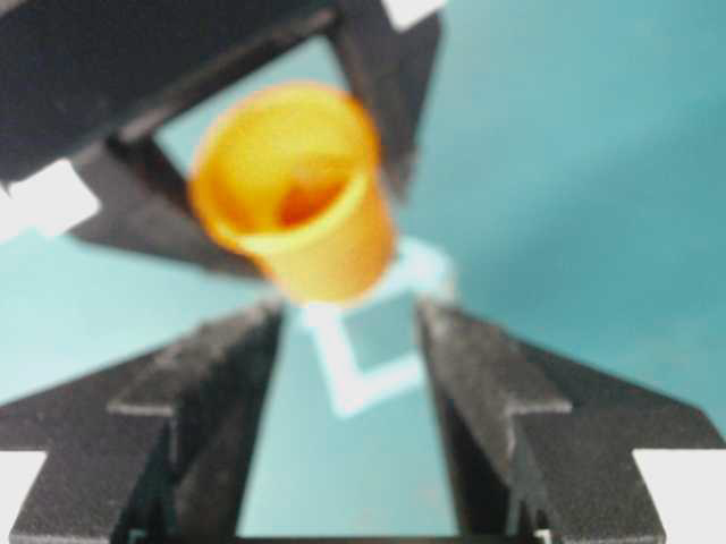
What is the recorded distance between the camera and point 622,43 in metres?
0.37

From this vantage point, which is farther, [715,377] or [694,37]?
[694,37]

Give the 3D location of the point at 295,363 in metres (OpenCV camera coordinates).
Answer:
(-0.030, 0.039, 0.353)

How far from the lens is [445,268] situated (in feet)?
1.15

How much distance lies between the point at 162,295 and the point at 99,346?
0.04m

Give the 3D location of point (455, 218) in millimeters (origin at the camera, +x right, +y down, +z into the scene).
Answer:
(47, -31, 359)

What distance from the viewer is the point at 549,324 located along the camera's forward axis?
33.0 centimetres

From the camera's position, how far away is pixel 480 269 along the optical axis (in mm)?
347

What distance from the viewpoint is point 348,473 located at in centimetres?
32.9

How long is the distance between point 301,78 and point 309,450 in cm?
20.3

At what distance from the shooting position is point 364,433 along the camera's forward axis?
33.4 cm

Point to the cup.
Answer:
[329, 244]

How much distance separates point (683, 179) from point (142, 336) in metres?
0.27

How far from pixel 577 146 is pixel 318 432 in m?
0.18

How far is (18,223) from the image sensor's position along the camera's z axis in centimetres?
42.2

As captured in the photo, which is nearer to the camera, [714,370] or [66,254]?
[714,370]

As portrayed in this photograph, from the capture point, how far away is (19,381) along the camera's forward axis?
38.6 centimetres
